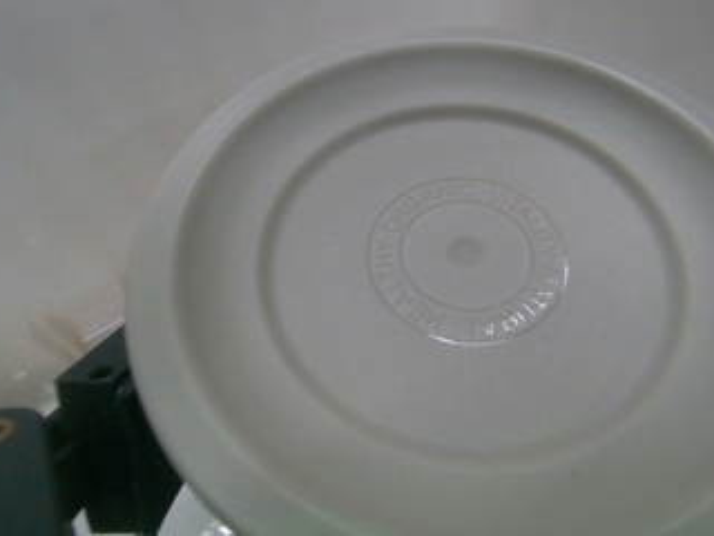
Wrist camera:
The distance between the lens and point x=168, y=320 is 7 cm.
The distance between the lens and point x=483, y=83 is 9 cm.
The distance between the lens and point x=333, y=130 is 9 cm.
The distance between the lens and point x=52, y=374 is 15 cm.
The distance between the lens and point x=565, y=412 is 6 cm.
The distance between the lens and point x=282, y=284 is 8 cm.
